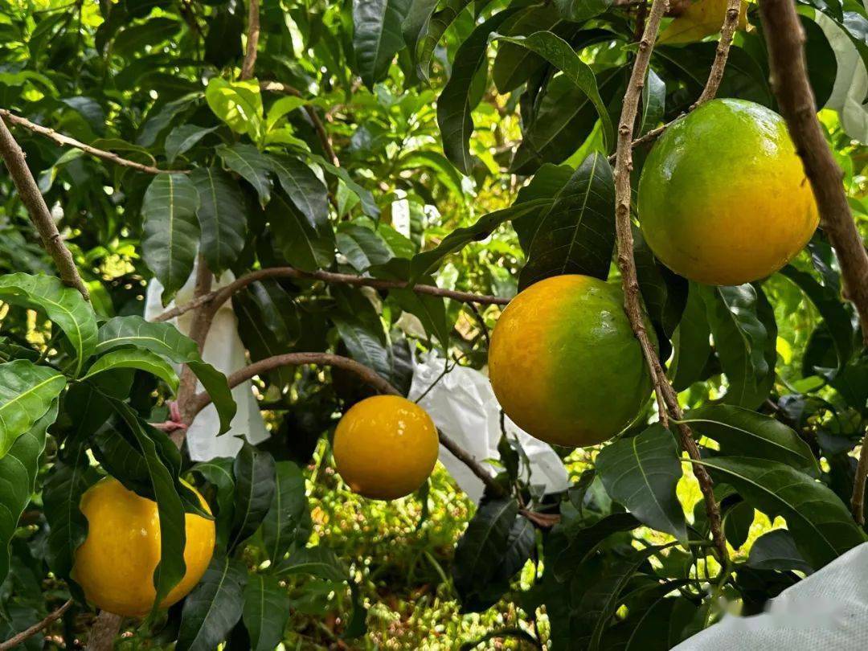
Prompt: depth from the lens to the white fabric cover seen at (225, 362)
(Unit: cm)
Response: 103.4 cm

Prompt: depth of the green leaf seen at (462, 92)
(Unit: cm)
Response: 74.0 cm

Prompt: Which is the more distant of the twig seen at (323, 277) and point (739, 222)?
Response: The twig seen at (323, 277)

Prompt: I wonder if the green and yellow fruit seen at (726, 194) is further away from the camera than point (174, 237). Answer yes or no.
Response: No

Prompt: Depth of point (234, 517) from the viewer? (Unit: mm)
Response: 865 mm

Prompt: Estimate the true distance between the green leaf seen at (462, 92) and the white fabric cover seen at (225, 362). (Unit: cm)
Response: 39.7 cm

